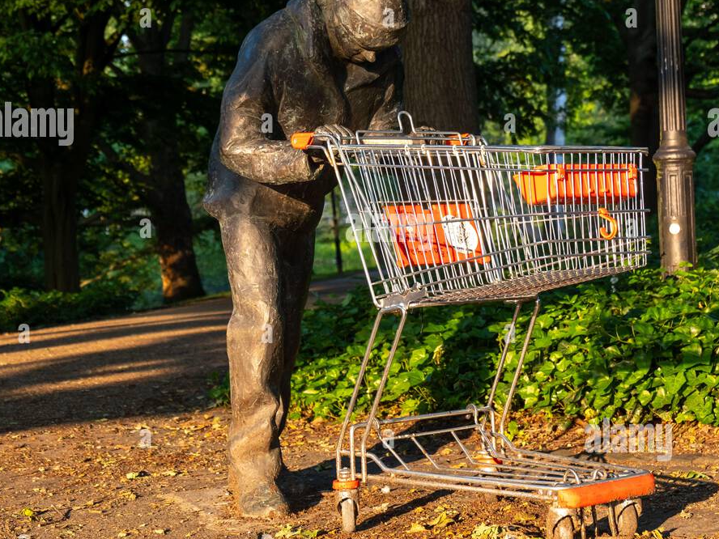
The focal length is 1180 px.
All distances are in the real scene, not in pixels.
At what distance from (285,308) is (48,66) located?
14.1 metres

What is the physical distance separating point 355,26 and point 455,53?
17.1ft

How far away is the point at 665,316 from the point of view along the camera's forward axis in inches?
296

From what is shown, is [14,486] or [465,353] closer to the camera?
[14,486]

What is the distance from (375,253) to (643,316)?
3434 millimetres

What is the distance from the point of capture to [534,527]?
5277 mm

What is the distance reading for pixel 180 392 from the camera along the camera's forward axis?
10.6 metres

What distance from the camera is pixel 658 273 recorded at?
890cm

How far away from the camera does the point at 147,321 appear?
18577 millimetres

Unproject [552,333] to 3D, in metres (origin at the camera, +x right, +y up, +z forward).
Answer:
(1.27, -0.42, 7.74)

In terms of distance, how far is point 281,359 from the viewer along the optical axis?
576 centimetres

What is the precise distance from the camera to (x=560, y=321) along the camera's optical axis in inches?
315

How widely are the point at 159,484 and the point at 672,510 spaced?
2.93 meters

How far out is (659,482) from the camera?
6055 millimetres

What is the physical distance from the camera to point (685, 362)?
7144mm

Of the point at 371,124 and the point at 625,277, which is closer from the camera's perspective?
the point at 371,124

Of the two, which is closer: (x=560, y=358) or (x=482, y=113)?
(x=560, y=358)

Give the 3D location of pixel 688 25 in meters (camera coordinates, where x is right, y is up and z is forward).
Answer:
(7.80, 5.79, 27.72)

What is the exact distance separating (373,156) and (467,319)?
12.6 ft

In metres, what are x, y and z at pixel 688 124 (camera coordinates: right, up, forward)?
(8.86, 3.91, 31.48)

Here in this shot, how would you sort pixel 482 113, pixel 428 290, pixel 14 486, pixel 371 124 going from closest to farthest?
pixel 428 290, pixel 371 124, pixel 14 486, pixel 482 113

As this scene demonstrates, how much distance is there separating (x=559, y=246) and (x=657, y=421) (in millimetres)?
2444

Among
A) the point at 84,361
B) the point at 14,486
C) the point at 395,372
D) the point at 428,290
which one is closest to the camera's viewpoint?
the point at 428,290
